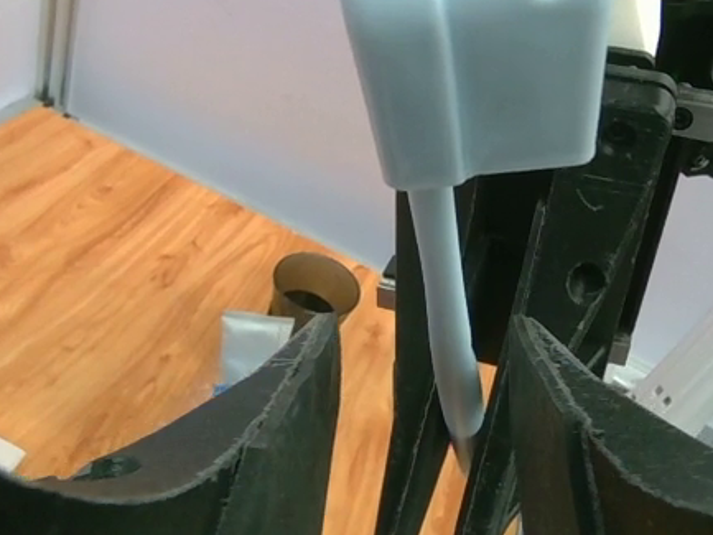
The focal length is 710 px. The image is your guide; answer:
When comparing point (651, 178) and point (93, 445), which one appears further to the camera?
point (93, 445)

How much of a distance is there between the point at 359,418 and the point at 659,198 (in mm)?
563

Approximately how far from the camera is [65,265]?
736 mm

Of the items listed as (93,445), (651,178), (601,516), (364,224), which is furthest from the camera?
(364,224)

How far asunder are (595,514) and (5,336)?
672 millimetres

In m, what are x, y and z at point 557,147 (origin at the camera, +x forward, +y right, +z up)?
(0.119, 0.034, 0.021)

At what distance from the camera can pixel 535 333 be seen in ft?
0.414

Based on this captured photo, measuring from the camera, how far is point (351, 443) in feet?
2.246

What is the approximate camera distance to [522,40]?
10.5 cm

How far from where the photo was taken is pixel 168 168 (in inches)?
35.64

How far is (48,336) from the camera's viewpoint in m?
0.669

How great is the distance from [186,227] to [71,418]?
11.11 inches

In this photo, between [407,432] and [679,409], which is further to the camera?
[679,409]

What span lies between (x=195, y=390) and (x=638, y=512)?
646 millimetres

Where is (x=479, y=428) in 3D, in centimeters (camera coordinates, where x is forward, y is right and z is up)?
(15.6, 2.8, -3.6)

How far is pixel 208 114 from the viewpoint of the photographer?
92.7cm

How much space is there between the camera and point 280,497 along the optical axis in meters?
0.083

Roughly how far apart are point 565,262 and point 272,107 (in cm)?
78.0

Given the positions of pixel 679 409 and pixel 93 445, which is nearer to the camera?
pixel 679 409

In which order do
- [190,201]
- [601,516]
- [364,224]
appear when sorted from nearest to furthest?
[601,516]
[190,201]
[364,224]

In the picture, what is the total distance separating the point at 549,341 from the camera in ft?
0.399

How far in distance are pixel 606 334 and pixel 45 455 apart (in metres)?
0.527

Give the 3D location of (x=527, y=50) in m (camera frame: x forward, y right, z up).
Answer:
(0.106, 0.026, 0.033)
